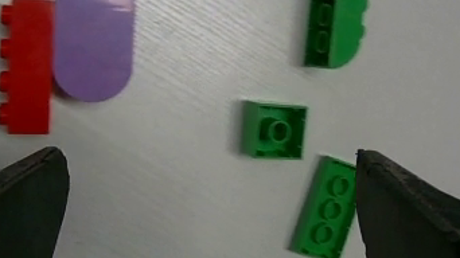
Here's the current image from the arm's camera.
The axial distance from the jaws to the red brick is eighty-six millimetres.
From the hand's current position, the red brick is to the left.
